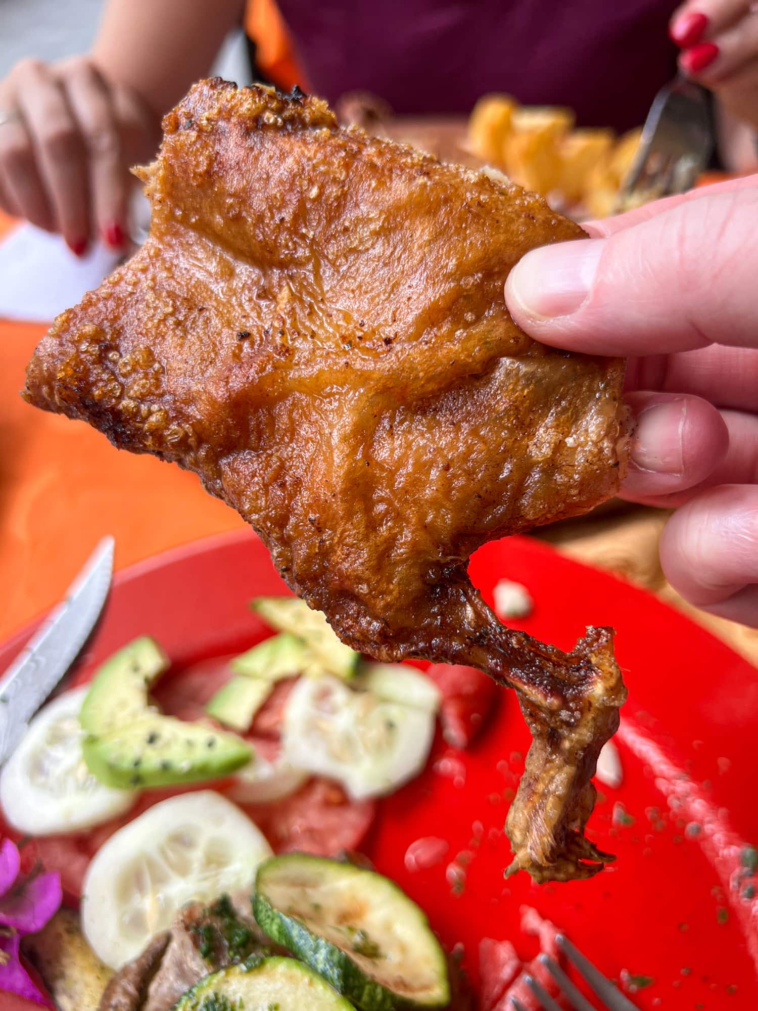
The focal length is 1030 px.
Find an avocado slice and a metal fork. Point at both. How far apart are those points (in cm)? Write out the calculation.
Avocado slice: at (146, 729), depth ≈ 30.5 cm
Metal fork: at (670, 144), depth ≈ 42.3 cm
Difference across the image ≈ 28.5 cm
Depth difference = 42.3 - 30.5 = 11.8 cm
Straight-line distance = √(difference across the image² + depth difference²) = √(28.5² + 11.8²) = 30.8 cm
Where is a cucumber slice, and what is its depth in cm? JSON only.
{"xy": [354, 736], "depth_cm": 31.1}
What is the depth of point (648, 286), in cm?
20.5
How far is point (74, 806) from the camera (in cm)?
29.3
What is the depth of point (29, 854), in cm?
28.6
